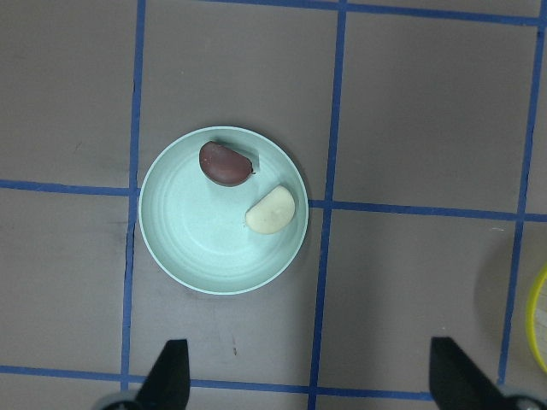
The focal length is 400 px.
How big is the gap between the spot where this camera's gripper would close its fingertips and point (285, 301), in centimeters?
34.8

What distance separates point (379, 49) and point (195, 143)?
25.3 centimetres

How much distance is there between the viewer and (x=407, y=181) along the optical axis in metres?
0.493

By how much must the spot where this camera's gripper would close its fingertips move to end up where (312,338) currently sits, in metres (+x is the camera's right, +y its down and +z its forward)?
(0.033, 0.113, 0.345)

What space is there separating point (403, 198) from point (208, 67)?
11.44 inches

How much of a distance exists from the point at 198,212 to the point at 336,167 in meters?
0.180

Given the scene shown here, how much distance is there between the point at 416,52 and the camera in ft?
1.587

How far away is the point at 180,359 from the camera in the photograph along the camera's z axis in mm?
136

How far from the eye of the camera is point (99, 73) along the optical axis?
18.98 inches

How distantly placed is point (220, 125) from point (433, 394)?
40.2cm

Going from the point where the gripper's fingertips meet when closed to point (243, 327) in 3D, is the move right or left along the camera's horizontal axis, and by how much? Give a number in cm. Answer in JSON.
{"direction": "left", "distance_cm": 5.5}

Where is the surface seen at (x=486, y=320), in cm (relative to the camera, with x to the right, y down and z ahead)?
(26.8, 14.9, 50.5)

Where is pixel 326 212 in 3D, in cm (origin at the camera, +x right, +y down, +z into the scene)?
(6.1, 1.0, 49.5)

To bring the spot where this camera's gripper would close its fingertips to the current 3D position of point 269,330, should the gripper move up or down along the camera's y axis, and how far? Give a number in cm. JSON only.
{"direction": "down", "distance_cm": 10.2}

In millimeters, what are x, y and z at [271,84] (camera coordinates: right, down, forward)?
(-7, -146, 485)

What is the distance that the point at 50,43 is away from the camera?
48.0 centimetres

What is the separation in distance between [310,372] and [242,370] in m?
0.088

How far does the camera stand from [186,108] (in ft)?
1.593

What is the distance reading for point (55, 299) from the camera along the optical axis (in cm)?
49.9

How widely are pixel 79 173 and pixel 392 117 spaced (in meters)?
0.394

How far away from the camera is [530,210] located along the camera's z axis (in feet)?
1.630

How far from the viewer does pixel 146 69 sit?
482 mm
